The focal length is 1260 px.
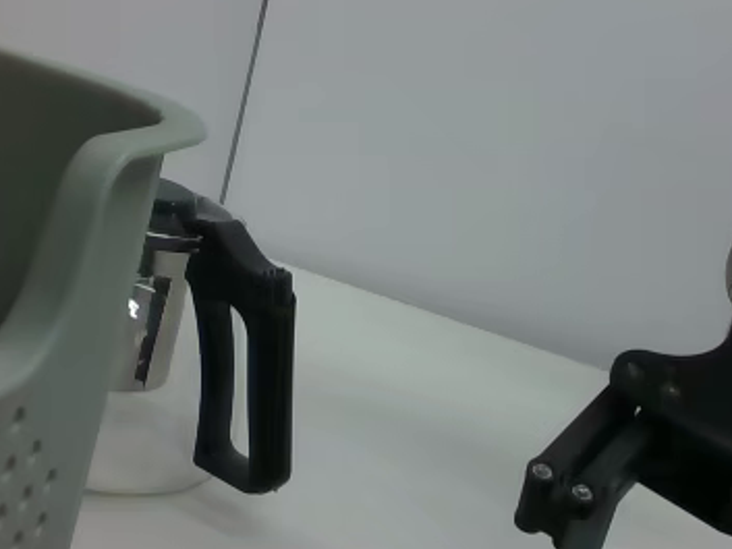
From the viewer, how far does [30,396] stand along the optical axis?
23.1cm

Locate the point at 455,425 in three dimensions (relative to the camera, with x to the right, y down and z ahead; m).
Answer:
(0.048, 0.082, 0.685)

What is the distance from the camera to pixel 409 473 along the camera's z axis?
1.996 ft

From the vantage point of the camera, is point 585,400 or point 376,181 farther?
point 376,181

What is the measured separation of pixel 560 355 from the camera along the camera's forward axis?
89.6 centimetres

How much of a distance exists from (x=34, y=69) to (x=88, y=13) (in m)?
0.427

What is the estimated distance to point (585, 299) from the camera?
881 mm

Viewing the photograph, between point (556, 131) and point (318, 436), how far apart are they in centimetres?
33.1

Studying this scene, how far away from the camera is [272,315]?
483 millimetres

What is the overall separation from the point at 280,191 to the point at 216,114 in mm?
73

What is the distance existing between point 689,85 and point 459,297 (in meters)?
0.213

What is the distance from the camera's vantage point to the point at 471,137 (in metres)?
0.876

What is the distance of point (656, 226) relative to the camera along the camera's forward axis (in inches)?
33.76

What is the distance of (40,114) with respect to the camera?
0.300m

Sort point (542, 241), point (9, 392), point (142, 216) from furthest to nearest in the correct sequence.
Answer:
1. point (542, 241)
2. point (142, 216)
3. point (9, 392)

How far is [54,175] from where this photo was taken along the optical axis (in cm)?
30.1

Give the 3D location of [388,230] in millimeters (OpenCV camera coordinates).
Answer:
(16, -31, 906)

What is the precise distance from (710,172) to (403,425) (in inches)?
12.15

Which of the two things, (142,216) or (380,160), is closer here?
(142,216)

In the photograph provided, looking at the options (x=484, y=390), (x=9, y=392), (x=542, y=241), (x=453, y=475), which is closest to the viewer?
(x=9, y=392)

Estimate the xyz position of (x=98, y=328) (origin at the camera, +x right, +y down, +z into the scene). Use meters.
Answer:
(-0.053, 0.011, 0.252)

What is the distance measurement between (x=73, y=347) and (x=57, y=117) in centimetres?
8.4

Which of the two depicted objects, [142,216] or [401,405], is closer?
[142,216]
